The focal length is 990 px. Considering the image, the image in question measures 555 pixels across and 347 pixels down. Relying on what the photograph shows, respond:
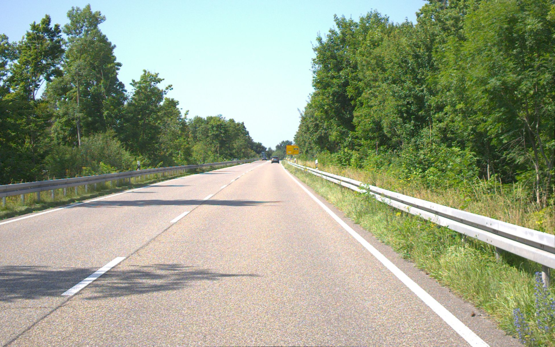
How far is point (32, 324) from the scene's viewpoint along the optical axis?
9012 mm

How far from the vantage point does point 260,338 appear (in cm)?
828

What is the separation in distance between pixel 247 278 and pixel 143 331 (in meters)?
3.91

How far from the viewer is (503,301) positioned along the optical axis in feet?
30.1

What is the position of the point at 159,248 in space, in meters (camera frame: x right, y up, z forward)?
(-1.88, -1.27, 16.05)

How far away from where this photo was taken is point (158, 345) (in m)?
7.87

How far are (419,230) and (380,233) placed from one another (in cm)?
368

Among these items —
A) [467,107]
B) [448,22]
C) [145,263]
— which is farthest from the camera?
[448,22]

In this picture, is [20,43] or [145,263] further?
[20,43]

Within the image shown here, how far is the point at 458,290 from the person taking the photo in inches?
432

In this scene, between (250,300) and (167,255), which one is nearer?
(250,300)

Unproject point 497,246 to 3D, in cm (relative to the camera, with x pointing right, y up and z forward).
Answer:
(258, -89, 1154)

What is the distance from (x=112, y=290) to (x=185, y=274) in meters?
1.59

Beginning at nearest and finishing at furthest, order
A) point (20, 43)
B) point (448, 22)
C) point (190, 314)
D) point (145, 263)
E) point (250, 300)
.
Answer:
point (190, 314)
point (250, 300)
point (145, 263)
point (448, 22)
point (20, 43)

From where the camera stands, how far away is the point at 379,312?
972 centimetres

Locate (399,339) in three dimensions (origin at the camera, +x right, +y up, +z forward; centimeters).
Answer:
(104, -140, 828)

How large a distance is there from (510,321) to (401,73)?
3707 cm

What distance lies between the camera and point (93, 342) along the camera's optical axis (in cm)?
804

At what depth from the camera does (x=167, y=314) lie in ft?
31.0

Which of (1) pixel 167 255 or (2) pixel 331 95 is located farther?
(2) pixel 331 95

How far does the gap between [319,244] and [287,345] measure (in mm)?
8939

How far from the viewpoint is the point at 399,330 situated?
28.3ft

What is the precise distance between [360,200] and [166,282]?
50.2ft
